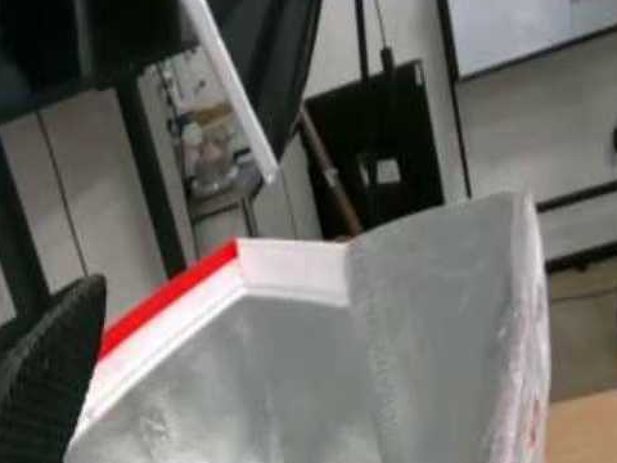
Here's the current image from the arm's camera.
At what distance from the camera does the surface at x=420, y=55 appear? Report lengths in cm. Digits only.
252

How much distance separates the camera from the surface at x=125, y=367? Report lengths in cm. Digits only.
37

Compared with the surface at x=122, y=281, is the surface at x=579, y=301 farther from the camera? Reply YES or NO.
YES.

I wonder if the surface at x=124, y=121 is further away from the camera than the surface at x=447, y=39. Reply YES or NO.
NO.

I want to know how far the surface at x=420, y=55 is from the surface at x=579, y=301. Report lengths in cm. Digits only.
97

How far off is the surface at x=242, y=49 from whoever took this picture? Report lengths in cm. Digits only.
121

